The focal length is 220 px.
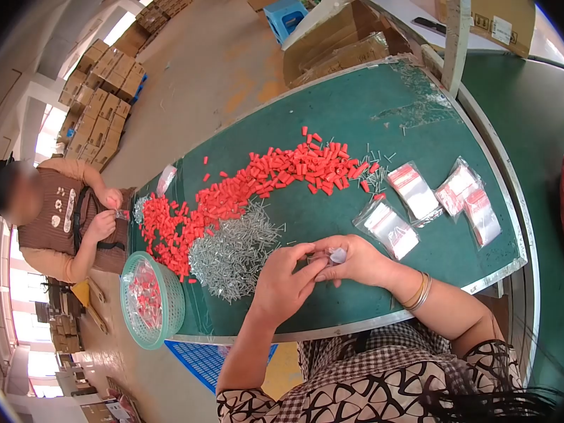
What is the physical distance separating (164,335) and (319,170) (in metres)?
0.515

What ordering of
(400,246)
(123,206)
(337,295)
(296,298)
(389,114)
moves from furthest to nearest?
(123,206) > (389,114) > (337,295) > (400,246) > (296,298)

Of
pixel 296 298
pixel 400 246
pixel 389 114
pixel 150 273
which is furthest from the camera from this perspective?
pixel 150 273

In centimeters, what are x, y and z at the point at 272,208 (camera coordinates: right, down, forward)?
(-2.0, -0.7, 46.2)

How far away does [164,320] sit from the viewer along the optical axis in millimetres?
398

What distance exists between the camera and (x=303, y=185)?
17.24 inches

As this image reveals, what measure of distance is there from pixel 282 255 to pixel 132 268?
52.4cm

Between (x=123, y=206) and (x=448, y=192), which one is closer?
(x=448, y=192)

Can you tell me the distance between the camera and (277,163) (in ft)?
1.521

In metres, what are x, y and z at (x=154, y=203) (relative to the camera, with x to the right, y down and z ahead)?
(-0.439, -0.033, 0.657)

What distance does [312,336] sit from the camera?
0.360 metres

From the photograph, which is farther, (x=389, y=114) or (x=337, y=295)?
(x=389, y=114)

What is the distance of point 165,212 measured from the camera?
0.616 m

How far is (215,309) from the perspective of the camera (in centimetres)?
46.5

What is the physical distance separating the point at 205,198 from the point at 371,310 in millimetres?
464

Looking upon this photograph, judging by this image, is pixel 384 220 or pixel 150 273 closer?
pixel 384 220

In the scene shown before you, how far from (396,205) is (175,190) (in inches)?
24.25

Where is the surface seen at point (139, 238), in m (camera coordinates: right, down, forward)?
(-0.532, 0.094, 0.676)

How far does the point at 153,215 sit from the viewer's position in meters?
0.644

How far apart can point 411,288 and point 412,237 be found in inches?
3.99

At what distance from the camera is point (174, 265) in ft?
1.742

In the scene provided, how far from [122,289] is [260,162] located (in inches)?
22.95

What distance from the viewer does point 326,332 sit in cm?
34.7
